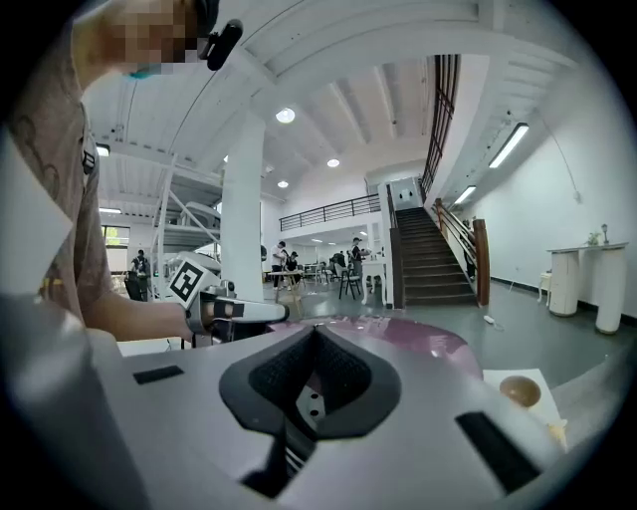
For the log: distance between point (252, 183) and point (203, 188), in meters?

0.50

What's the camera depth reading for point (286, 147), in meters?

5.66

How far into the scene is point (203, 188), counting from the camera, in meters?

1.13

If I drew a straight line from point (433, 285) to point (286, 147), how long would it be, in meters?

7.04

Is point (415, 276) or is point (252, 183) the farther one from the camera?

point (415, 276)

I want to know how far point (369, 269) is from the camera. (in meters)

2.58

